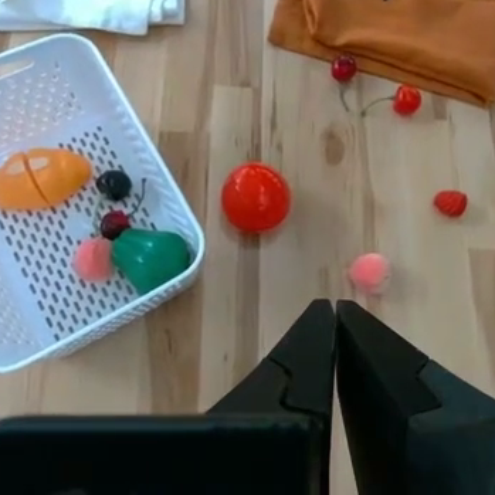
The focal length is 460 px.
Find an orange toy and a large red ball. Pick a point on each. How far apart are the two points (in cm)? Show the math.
Orange toy: pixel (43, 175), depth ≈ 33.8 cm
Large red ball: pixel (257, 190), depth ≈ 35.1 cm
Gap in the image plane ≈ 15.8 cm
Depth gap = 35.1 - 33.8 = 1.3 cm
Total distance = sqrt(gap in the image plane^2 + depth gap^2) = sqrt(15.8^2 + 1.3^2) = 15.9 cm
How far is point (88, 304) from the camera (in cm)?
34.5
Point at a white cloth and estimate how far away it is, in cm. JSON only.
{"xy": [118, 7], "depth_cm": 41.2}
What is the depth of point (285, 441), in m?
0.035
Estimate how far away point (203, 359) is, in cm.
34.9
